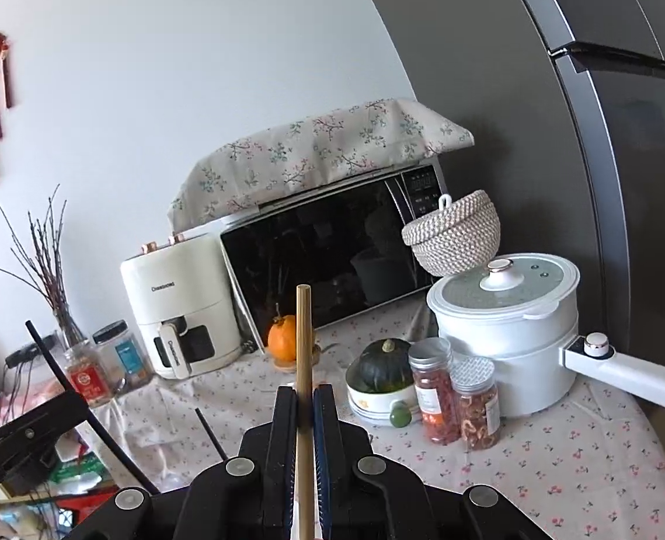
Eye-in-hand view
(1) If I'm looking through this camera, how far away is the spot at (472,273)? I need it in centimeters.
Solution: About 55.9 centimeters from the camera.
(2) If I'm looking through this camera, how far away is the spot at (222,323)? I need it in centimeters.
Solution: About 74.3 centimeters from the camera.
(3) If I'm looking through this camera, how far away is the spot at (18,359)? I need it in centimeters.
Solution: About 79.8 centimeters from the camera.
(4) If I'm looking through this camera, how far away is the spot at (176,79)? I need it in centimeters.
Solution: About 84.5 centimeters from the camera.
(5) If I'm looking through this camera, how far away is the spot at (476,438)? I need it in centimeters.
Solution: About 41.2 centimeters from the camera.
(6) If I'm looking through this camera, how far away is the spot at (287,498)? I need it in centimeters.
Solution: About 6.6 centimeters from the camera.
